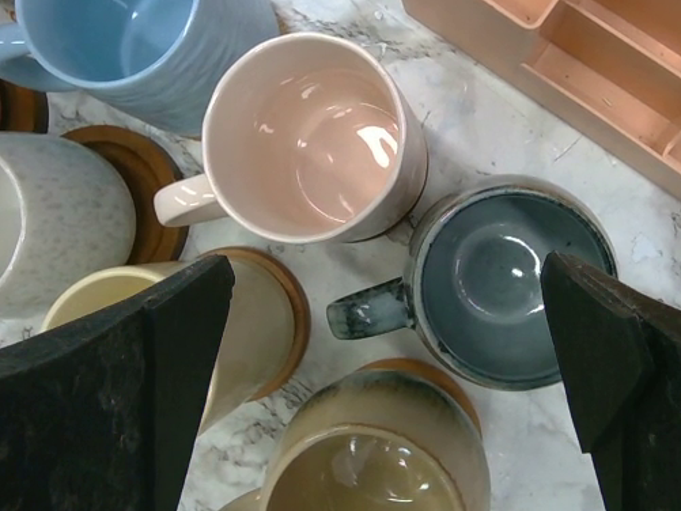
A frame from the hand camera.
<question>whats the distance gripper tips -> the yellow mug @ (258, 322)
[meters]</question>
<answer>0.134</answer>
<question>how far is the brown coaster @ (301, 321) away from the gripper tips
[meters]</question>
<answer>0.177</answer>
<question>In this image, how far are the gripper's fingertips from the dark grey mug @ (510, 276) in meters?</question>
<answer>0.155</answer>
